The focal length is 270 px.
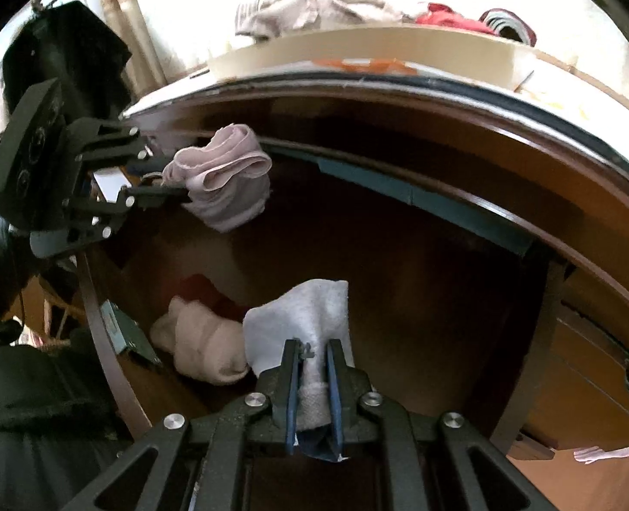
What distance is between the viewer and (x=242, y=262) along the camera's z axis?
0.27m

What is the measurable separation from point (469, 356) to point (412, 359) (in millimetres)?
46

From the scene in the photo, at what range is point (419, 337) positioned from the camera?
18.7 centimetres

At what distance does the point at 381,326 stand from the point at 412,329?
2.6 cm

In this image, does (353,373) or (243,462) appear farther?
(353,373)

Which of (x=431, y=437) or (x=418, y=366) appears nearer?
(x=431, y=437)

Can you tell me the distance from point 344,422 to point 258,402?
0.03m

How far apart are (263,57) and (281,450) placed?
42.0 centimetres

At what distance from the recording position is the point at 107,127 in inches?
7.47

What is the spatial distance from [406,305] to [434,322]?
2.8 centimetres

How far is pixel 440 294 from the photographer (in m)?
0.20

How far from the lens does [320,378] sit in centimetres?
9.3

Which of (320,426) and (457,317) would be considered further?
(457,317)

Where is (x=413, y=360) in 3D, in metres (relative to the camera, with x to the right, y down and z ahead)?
(0.075, 0.077, 0.177)

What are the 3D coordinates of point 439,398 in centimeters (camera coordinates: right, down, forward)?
(9.0, 9.9, 15.4)

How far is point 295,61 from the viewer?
0.27m

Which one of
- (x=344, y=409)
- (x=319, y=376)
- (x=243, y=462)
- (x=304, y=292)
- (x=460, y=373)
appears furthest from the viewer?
(x=460, y=373)

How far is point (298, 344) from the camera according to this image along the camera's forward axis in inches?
4.21

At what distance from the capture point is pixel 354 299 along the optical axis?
222 mm

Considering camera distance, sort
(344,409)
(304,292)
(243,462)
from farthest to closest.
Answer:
1. (304,292)
2. (344,409)
3. (243,462)

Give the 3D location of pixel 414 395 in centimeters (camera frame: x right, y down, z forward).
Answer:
(7.2, 9.8, 16.1)

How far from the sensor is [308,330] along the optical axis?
108 millimetres
